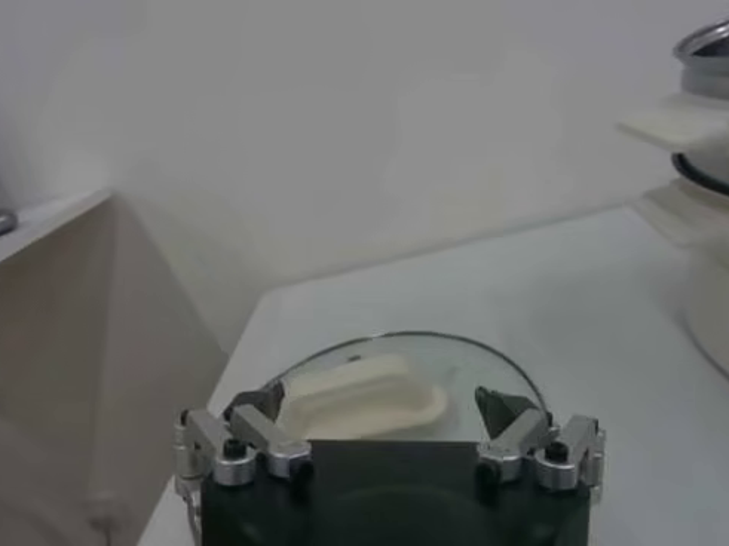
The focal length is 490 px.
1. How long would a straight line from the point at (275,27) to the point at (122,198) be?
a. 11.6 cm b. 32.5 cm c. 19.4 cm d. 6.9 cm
b
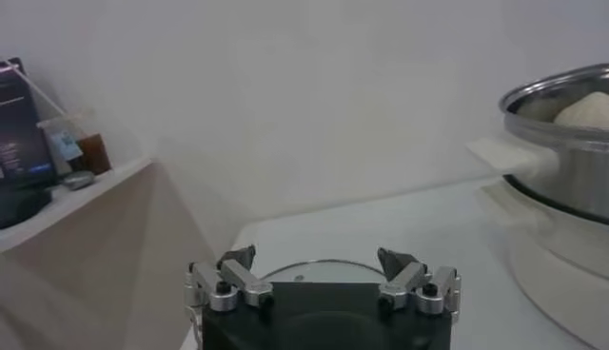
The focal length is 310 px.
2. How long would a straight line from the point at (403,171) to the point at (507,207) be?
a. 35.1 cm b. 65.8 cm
a
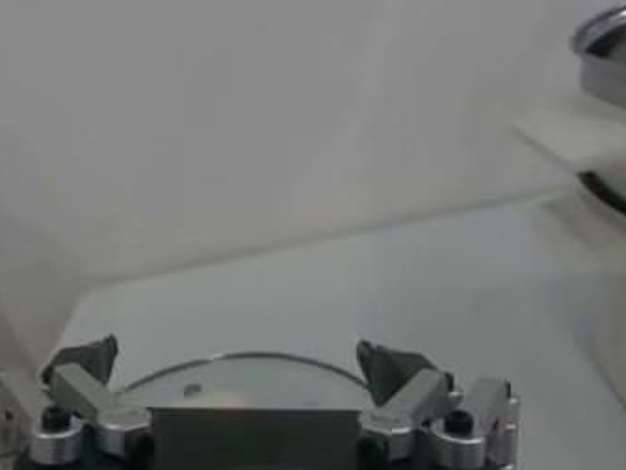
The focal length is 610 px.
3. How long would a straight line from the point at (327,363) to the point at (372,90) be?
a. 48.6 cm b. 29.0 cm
b
